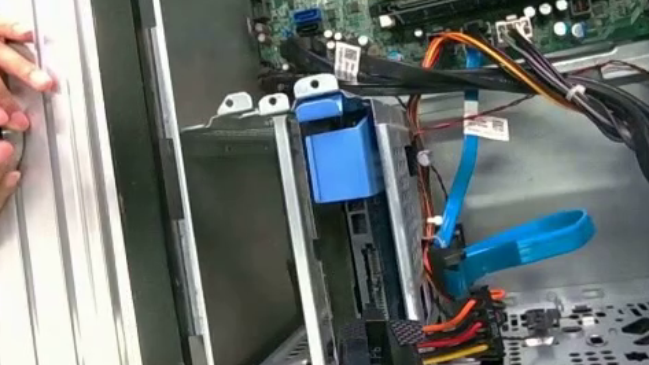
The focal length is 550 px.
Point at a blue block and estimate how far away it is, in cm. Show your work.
Position in the image: (340, 155)
Opposite edges: (338, 131), (350, 200)
Size in pixels = √((350 - 338)² + (200 - 131)²) = 70 px
True size ≈ 2.6 cm
Depth = focal length × true size / size in pixels = 550 × 2.6 / 70 = 20.4 cm
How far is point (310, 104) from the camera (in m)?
0.203
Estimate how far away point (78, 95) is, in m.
0.429
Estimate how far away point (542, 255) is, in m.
0.170
